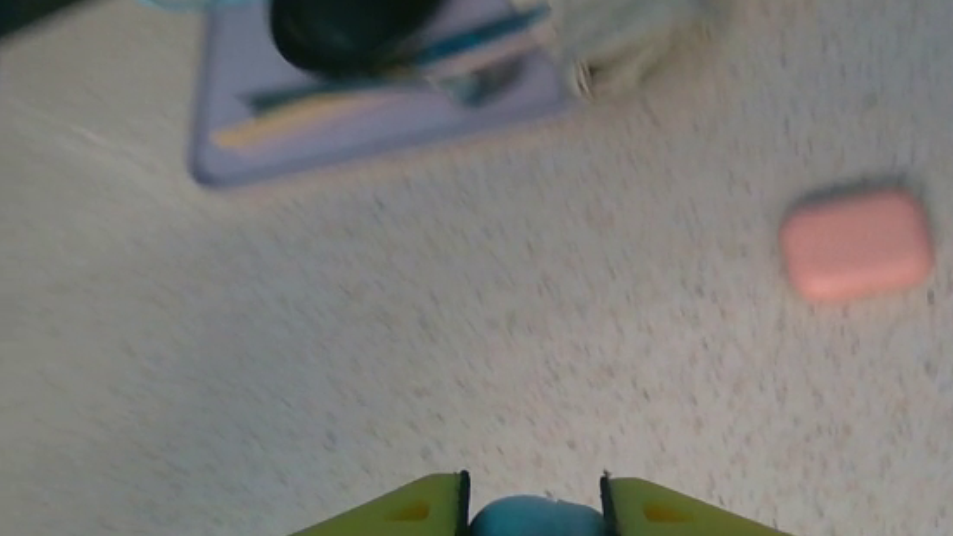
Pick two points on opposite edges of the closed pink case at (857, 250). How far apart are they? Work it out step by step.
Real span ≈ 4.5 cm
Edges: (846, 195), (867, 297)
Span in pixels = sqrt((867 - 846)^2 + (297 - 195)^2) = 104 px
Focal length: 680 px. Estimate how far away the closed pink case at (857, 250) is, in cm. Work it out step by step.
Distance from the camera = focal length * real span / span in pixels = 680 * 4.5 / 104 = 29.4 cm
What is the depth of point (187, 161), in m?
0.492
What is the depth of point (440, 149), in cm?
40.8
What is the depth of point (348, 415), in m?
0.388
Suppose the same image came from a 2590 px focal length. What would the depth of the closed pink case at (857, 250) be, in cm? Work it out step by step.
Distance from the camera = focal length * real span / span in pixels = 2590 * 4.5 / 104 = 112.1 cm
